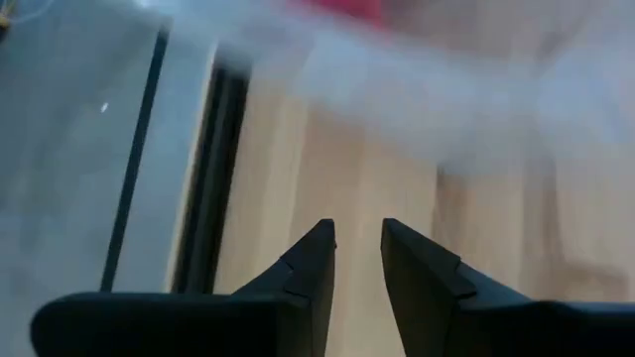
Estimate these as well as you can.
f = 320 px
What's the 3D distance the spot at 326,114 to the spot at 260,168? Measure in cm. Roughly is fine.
Approx. 6cm
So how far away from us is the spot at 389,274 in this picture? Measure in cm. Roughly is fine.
Approx. 9cm
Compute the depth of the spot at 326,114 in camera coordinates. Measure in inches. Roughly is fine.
Approx. 8in
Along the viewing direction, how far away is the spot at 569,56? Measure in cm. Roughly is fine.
Approx. 17cm
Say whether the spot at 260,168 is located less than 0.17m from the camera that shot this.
No
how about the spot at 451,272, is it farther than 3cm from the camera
Yes
